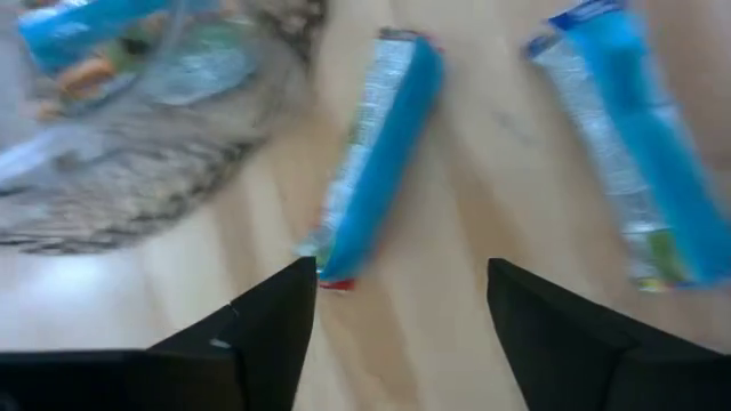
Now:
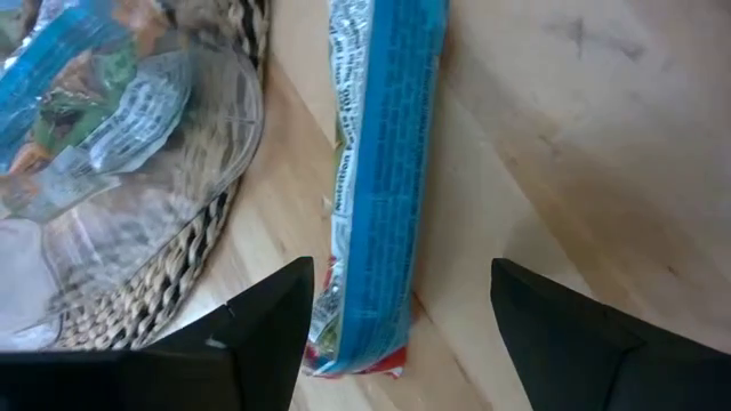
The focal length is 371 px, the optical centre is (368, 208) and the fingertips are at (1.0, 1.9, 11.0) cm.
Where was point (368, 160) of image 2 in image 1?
[375, 156]
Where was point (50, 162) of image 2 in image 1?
[113, 78]
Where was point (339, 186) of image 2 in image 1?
[346, 166]
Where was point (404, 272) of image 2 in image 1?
[374, 229]
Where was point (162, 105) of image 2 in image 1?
[230, 69]
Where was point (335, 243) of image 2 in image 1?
[330, 201]
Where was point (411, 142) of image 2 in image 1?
[403, 154]
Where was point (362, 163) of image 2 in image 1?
[372, 158]
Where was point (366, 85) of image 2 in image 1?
[388, 111]
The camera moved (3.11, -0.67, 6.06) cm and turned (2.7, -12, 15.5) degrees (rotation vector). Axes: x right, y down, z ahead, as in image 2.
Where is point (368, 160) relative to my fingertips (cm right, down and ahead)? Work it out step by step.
Match in image 1: (375, 156)
Lens distortion: small
Corrected for the turn = (375, 156) rotated by (-2.7, 12, -15.5) degrees = (441, 162)
Parallax in x = 441 - 368 = 73 px
Pixels from centre = 441 - 368 = 73 px
Depth = (focal length * move right - pixels from centre * move ahead) / parallax = (371 * 3.11 - 73 * 6.06) / 73 = (1153.81 - 442.38) / 73 = 711.43 / 73 = 9.7 cm
Right of the camera = (x - centre x) * depth / focal length = (368 - 368) * 9.7 / 371 = 0.0 cm
Down from the camera = (y - centre y) * depth / focal length = (160 - 208) * 9.7 / 371 = -1.3 cm
From the fingertips = (right, down, depth) - fingertips = (0.0, -1.3, 9.7) - (1.0, 1.9, 11.0) = (-1.0, -3.2, -1.3) cm
Would closing now pinch that exact spot? no
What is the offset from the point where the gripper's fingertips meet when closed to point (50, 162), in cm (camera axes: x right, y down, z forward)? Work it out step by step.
Match in image 1: (113, 78)
Lens distortion: small
Corrected for the turn = (113, 78) rotated by (-2.7, 12, -15.5) degrees = (196, 165)
Parallax in x = 196 - 50 = 146 px
Pixels from centre = 196 - 368 = -172 px
Depth = (focal length * move right - pixels from centre * move ahead) / parallax = (371 * 3.11 - (-172) * 6.06) / 146 = (1153.81 - (-1042.32)) / 146 = 2196.13 / 146 = 15.0 cm
Right of the camera = (x - centre x) * depth / focal length = (50 - 368) * 15.0 / 371 = -12.9 cm
Down from the camera = (y - centre y) * depth / focal length = (162 - 208) * 15.0 / 371 = -1.9 cm
From the fingertips = (right, down, depth) - fingertips = (-12.9, -1.9, 15.0) - (1.0, 1.9, 11.0) = (-13.9, -3.8, 4.0) cm
Would closing now pinch that exact spot? no
